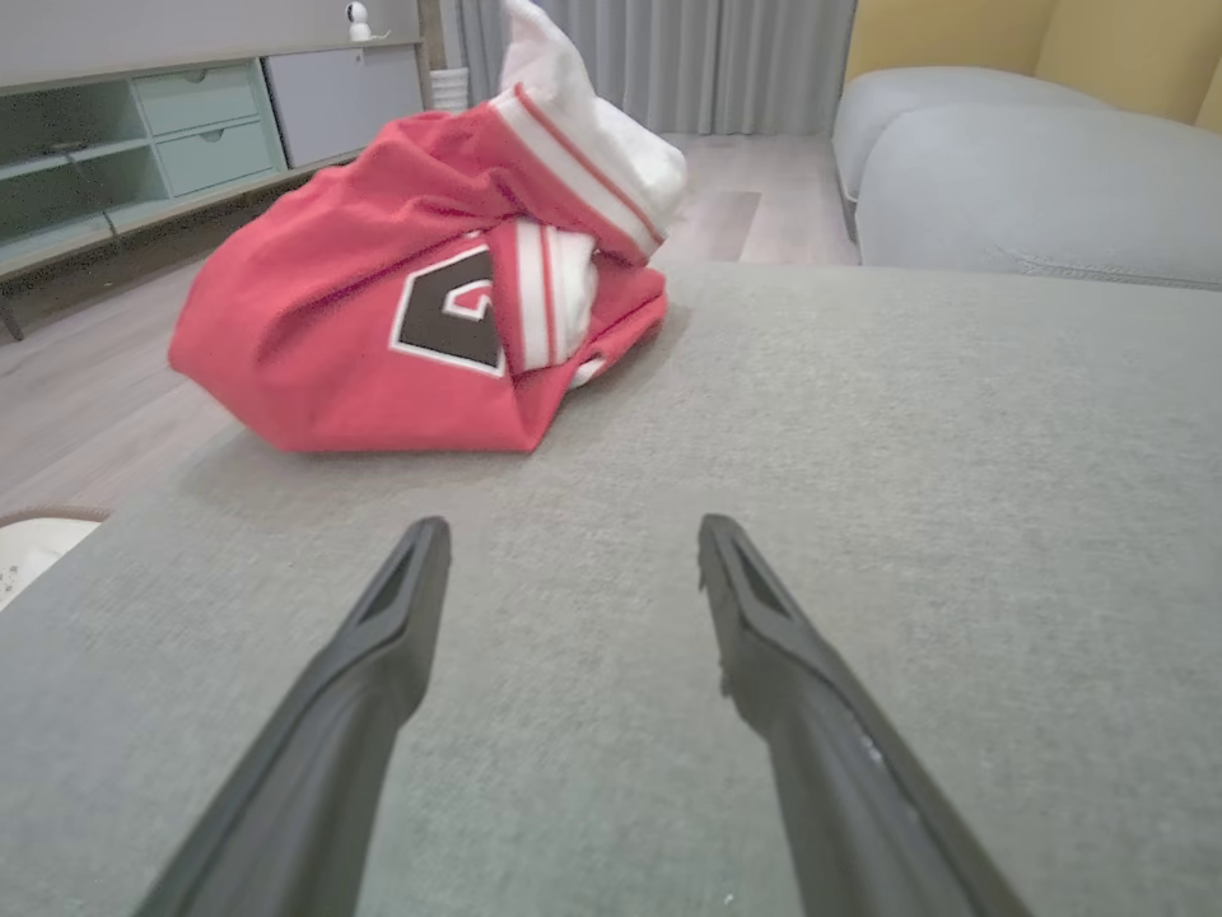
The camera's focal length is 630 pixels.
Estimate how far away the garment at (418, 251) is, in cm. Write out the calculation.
Real span ≈ 12.0 cm
Opposite edges: (338, 168), (560, 398)
Span in pixels = √((560 − 338)² + (398 − 168)²) = 320 px
Distance from the camera = focal length × real span ÷ span in pixels = 630 × 12.0 ÷ 320 = 23.6 cm
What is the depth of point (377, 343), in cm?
23.2
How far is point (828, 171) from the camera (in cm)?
241.4
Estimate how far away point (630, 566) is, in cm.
19.9
